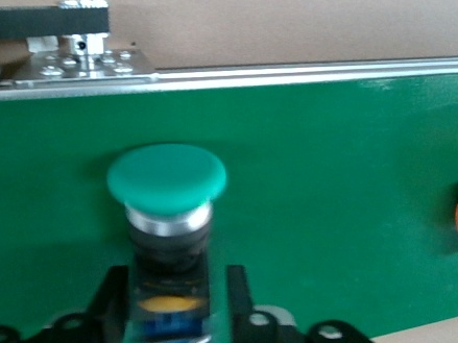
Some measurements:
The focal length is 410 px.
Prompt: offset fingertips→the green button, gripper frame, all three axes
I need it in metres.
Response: left 0.00 m, up 0.05 m and back 0.02 m

